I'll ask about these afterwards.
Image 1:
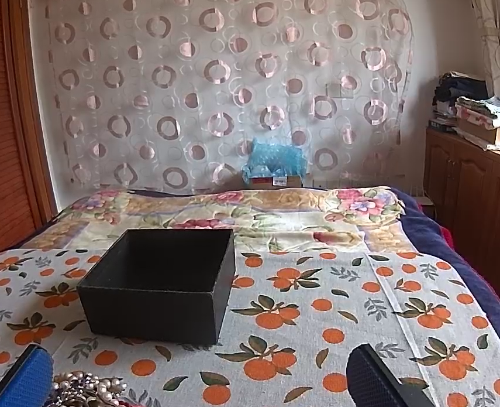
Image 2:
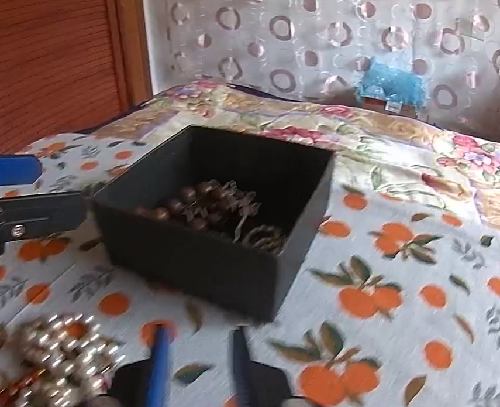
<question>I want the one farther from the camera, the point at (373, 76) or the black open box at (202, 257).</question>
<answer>The point at (373, 76).</answer>
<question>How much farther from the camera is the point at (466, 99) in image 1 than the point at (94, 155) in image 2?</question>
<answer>1.17m.</answer>
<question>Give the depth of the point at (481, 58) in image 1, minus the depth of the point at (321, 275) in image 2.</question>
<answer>1.55m.</answer>
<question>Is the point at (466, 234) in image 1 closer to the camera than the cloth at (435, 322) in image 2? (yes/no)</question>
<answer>No.</answer>
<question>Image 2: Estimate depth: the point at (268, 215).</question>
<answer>0.28m.</answer>
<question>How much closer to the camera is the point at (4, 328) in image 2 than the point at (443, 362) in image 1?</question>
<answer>0.07m.</answer>
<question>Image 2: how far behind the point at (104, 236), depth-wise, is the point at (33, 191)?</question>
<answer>0.11m.</answer>
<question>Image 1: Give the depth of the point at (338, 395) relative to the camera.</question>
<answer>0.24m.</answer>
